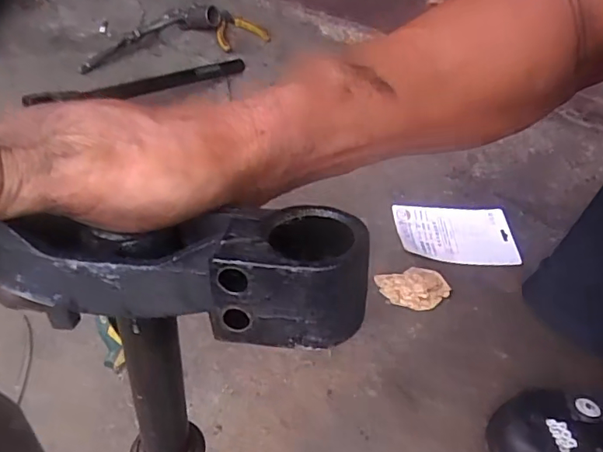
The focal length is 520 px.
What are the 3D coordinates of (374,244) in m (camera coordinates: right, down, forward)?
(0.097, 0.024, 0.686)

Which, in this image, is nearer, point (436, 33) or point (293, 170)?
point (293, 170)

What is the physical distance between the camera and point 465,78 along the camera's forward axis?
0.879 ft

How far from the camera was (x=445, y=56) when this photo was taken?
0.269m

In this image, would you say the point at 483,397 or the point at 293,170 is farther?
the point at 483,397

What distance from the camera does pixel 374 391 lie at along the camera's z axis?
53.0cm

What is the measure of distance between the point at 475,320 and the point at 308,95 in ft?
1.513

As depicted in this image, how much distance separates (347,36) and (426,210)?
53.8cm

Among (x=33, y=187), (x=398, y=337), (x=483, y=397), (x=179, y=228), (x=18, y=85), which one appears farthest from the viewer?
(x=18, y=85)

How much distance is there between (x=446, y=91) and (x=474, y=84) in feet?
0.056

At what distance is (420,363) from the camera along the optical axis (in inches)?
22.24

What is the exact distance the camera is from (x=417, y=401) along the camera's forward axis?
528mm

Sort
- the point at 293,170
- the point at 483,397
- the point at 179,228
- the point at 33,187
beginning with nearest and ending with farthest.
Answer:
1. the point at 33,187
2. the point at 179,228
3. the point at 293,170
4. the point at 483,397

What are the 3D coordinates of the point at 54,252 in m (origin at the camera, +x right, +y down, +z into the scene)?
(-0.086, 0.009, 0.185)

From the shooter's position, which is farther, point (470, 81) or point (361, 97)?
point (470, 81)

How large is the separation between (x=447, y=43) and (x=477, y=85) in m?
0.027

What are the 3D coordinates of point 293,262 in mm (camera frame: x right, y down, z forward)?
(-2, 11, 151)

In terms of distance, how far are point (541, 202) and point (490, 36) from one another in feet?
1.918

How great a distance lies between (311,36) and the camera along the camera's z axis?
1.089m

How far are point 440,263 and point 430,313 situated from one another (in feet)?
0.279

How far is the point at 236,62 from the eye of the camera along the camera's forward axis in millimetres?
1009

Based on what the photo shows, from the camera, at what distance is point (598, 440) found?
1.444 feet

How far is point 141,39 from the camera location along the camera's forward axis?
106.0 centimetres
